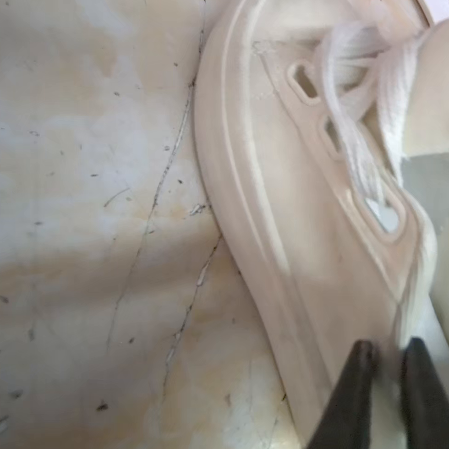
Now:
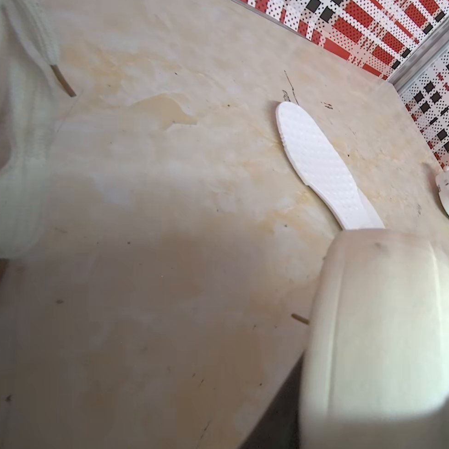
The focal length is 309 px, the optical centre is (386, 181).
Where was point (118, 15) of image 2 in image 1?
out of view
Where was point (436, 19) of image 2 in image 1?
out of view
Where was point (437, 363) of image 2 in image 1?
moved
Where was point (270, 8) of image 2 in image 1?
out of view
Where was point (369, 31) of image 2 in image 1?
out of view
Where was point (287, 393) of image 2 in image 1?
on the gripper
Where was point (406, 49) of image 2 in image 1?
out of view
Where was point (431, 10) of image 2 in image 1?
out of view
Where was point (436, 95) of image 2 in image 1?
out of view
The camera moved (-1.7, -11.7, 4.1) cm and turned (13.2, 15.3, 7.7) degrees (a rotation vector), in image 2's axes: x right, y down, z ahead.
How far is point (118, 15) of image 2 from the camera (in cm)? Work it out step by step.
In image 1: out of view, so can't triangulate
Depth ≈ 24.7 cm
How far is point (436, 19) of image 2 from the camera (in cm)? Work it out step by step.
In image 1: out of view, so can't triangulate
Depth ≈ 67.7 cm
